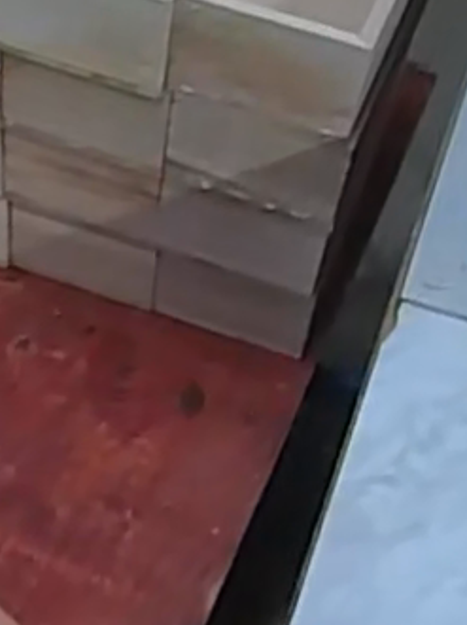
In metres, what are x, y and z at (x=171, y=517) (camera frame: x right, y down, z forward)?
(-0.036, 0.118, 0.692)

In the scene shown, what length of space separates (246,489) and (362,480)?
0.914 feet

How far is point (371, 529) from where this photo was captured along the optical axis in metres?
0.427

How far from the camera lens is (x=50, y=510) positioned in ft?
2.229

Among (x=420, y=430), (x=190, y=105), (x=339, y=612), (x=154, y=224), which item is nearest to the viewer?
(x=339, y=612)

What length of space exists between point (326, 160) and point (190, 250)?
12.5 centimetres

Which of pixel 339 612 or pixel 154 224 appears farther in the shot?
pixel 154 224

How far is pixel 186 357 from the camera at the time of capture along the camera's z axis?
76.2cm

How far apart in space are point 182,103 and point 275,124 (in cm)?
5.2

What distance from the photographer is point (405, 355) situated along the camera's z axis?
1.566 ft

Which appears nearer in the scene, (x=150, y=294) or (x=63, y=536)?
(x=63, y=536)

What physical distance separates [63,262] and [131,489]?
168mm

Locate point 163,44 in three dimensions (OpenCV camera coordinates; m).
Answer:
(-0.036, -0.136, 0.608)

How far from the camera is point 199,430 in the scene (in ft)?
2.411

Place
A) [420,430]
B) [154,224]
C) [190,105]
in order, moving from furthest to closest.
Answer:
1. [154,224]
2. [190,105]
3. [420,430]

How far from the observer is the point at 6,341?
0.763m

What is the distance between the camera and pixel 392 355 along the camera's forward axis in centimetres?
47.8

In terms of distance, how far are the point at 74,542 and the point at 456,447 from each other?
0.272 meters

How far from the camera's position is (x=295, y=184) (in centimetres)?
66.3

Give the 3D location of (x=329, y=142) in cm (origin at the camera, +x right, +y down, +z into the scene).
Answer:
(5.0, -8.8, 63.3)

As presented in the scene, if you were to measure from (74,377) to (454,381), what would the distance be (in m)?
0.339

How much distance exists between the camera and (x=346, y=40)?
22.75 inches
